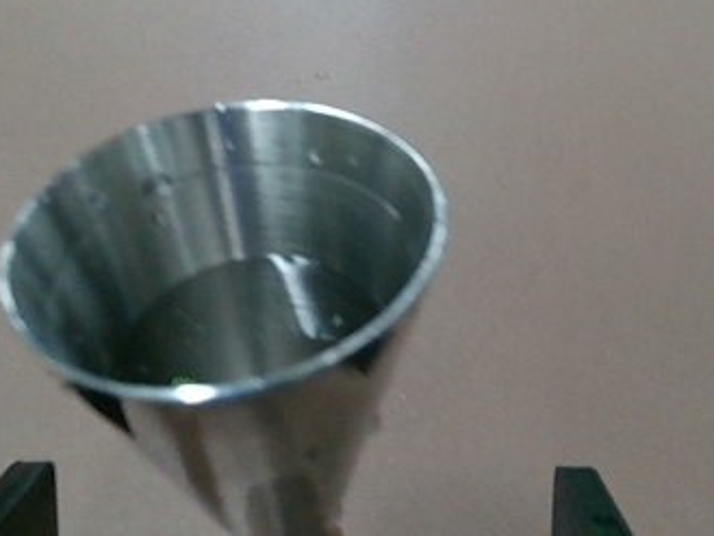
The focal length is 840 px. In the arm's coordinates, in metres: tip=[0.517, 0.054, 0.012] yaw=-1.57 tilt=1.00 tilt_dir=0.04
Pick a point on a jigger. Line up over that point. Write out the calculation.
Jigger: pixel (228, 328)
Going straight down, the gripper lands at: (308, 480)
Gap right in the picture ~ -0.003 m
Gap up in the picture ~ -0.016 m (measured in the arm's xy plane; from this camera angle, the point appears above the landing spot)
Picture right, in the arm's axes = (cos(yaw), sin(yaw)) = (cos(-1.57), sin(-1.57)) = (0.001, -1.000)
Picture up, in the arm's axes = (-sin(yaw), cos(yaw)) = (1.000, 0.001)
Move = gap right * picture right + gap up * picture up = -0.003 * (0.001, -1.000) + (-0.016) * (1.000, 0.001) = (-0.016, 0.003) m
Goal = tip + move = (0.517, 0.054) + (-0.016, 0.003) = (0.501, 0.057) m
Distance to move = sqrt((-0.016)**2 + 0.003**2) = 0.016 m
Lined up to begin with (within 0.02 m)? 0.016 < 0.02, so yes
